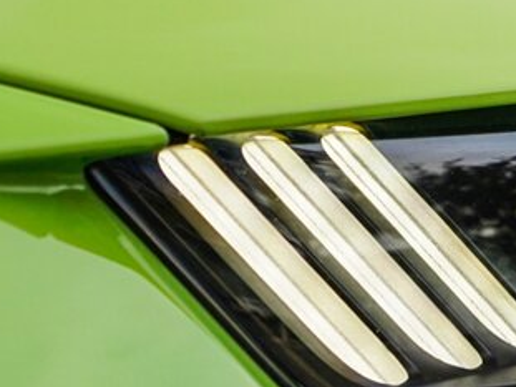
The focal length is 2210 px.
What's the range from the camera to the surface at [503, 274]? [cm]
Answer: 118.1cm
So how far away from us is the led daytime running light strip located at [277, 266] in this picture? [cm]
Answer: 115.4cm
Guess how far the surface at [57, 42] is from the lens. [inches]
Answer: 45.0in
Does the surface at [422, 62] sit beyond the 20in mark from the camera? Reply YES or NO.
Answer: YES
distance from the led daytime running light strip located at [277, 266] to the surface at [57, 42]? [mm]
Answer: 162mm
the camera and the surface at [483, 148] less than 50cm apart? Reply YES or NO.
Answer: NO
